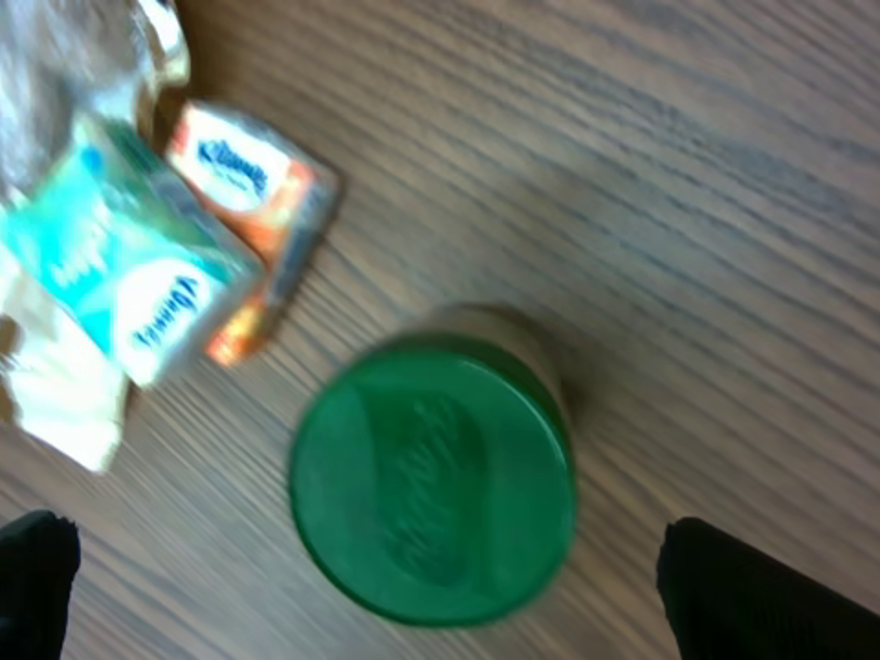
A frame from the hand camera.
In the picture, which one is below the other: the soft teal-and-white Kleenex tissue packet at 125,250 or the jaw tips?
the jaw tips

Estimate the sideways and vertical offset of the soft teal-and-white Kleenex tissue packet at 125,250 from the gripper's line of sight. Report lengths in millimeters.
left: 74, up: 20

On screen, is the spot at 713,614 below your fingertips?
yes

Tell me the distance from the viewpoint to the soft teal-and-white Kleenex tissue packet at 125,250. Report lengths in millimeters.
171

